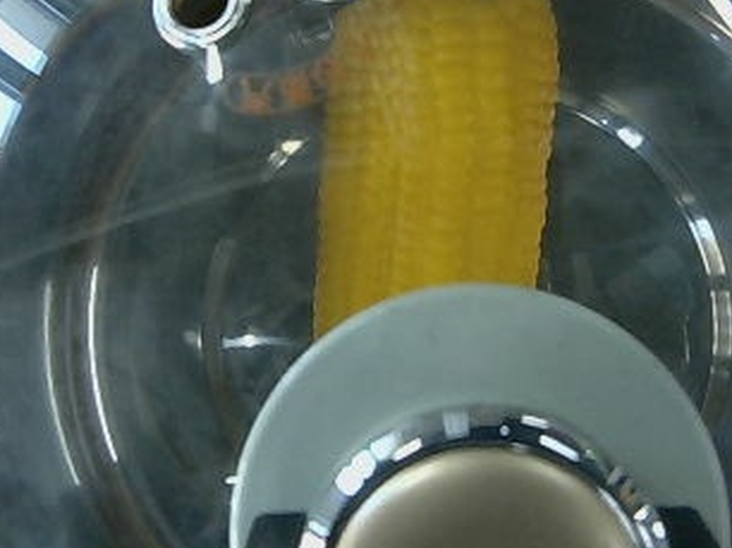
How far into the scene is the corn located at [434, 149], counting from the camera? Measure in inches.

Maybe 8.8 in.

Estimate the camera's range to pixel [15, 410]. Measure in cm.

Close to 23.5 cm.

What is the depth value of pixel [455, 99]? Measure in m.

It's 0.220 m away.

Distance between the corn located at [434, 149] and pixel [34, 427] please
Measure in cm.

About 10.3 cm.

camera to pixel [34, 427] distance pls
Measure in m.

The depth is 0.240 m.

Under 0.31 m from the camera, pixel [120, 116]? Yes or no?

yes

